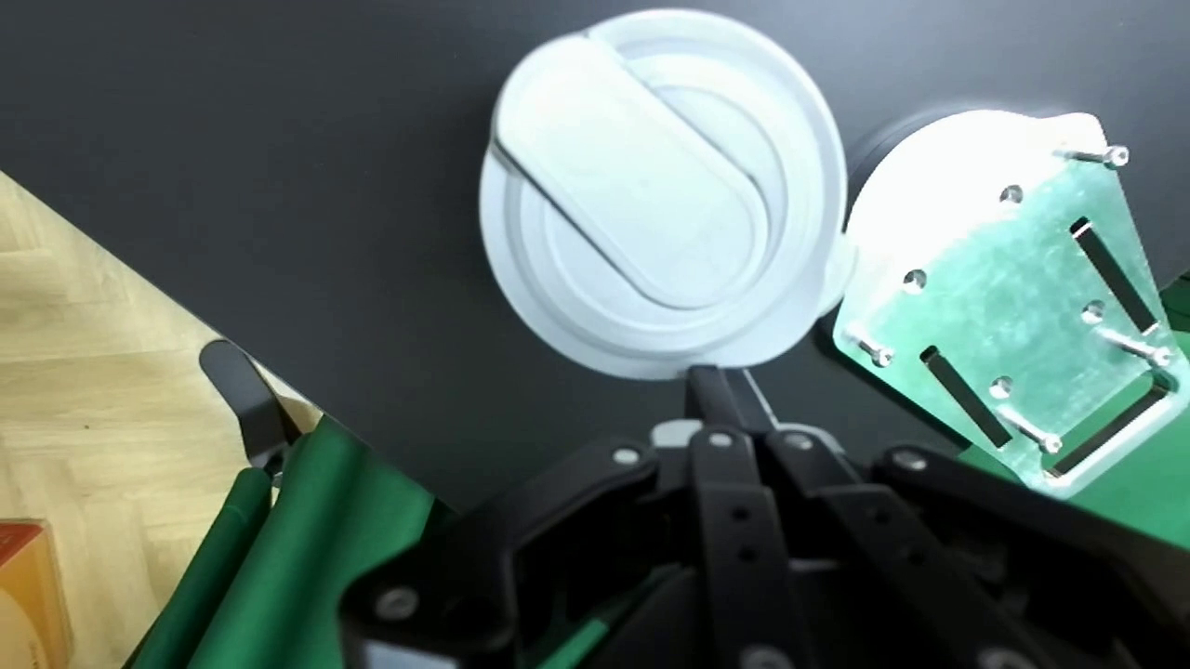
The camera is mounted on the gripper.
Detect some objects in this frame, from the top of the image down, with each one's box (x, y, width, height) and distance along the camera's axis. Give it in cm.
white lidded cup: [480, 10, 373, 369], 15.3 cm
metal plate with screws: [834, 142, 356, 355], 42.0 cm
green fabric: [959, 332, 231, 217], 49.8 cm
green fabric: [191, 418, 242, 251], 65.6 cm
green fabric: [133, 468, 138, 201], 54.2 cm
orange box: [0, 520, 71, 149], 119.4 cm

